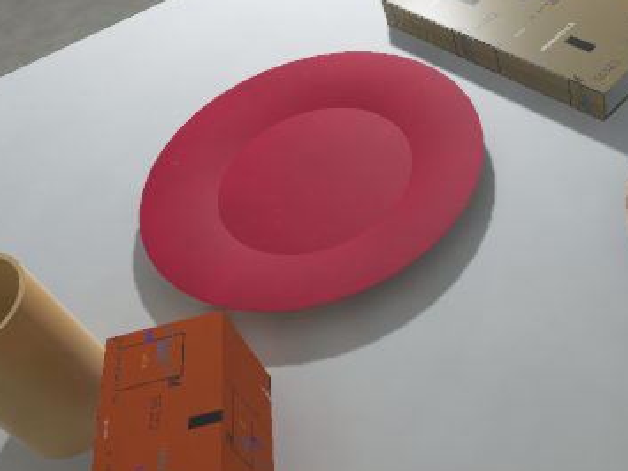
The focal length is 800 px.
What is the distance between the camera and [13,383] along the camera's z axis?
453mm

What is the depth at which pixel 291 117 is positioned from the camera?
650mm

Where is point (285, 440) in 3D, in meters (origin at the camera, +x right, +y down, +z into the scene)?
(-0.015, 0.119, 0.468)

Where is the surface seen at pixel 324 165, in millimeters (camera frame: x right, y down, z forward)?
(10, -51, 603)

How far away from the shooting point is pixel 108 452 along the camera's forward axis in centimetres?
41.0

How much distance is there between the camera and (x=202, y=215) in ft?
1.98

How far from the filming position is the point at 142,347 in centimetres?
44.7

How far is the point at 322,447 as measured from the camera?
0.46 m

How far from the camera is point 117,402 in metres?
0.43

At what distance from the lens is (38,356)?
455mm

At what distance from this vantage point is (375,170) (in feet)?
1.91
